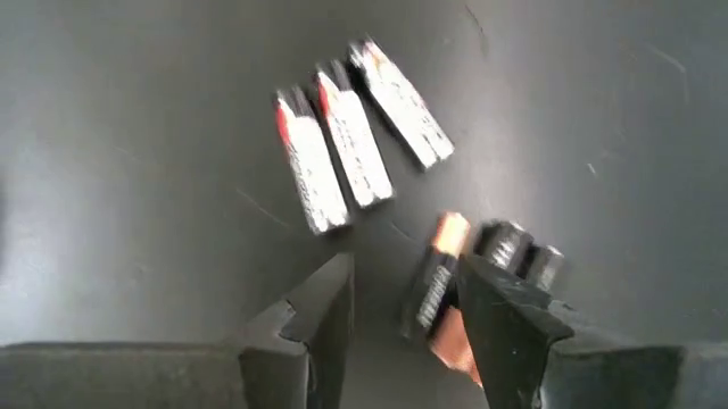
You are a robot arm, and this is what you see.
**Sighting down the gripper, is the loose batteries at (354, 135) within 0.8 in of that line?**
No.

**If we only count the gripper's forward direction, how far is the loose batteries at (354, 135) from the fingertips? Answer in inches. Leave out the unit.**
1.3

